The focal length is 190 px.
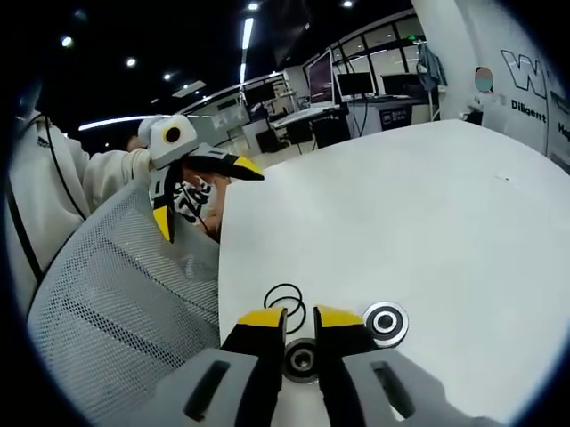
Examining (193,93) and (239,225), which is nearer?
(239,225)

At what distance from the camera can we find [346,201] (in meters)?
0.306

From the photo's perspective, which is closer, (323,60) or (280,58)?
(323,60)

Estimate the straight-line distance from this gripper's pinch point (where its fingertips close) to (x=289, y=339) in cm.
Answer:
5.9

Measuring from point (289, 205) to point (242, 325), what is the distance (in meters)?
0.271

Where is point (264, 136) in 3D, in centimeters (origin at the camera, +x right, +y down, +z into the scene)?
(-58.5, -172.9, 365.0)

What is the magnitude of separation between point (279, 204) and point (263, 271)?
0.161 meters

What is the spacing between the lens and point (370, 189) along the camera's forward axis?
31.6 cm

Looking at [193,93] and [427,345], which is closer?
[427,345]

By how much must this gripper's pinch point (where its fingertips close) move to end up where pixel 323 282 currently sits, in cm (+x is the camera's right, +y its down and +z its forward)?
(3.0, 0.7, 7.1)

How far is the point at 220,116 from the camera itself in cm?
452.2

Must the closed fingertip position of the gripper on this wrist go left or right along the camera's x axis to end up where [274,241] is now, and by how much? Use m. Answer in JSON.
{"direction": "left", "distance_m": 0.031}

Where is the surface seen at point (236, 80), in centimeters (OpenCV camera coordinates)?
(-161.2, -396.4, 414.5)

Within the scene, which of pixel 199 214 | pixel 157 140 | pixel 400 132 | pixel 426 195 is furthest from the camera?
pixel 199 214

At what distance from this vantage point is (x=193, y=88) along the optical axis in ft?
12.222

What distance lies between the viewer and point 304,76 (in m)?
4.178

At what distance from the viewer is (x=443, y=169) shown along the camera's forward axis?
298mm

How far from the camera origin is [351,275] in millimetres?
193

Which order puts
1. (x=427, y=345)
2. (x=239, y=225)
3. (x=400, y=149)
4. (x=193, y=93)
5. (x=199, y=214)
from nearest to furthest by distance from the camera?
1. (x=427, y=345)
2. (x=239, y=225)
3. (x=400, y=149)
4. (x=199, y=214)
5. (x=193, y=93)

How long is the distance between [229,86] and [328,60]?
17.263ft

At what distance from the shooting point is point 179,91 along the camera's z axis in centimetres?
345.3

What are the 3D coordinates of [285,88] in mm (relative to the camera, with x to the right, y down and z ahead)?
(-210, -3620, 4319)

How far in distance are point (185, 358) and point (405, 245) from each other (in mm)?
288

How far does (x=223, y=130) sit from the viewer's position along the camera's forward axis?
467.5cm

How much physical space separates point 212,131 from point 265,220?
548.6 cm

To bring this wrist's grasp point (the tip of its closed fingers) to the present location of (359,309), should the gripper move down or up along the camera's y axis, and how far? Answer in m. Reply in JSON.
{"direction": "down", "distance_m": 0.024}

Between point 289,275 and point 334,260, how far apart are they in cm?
5.7
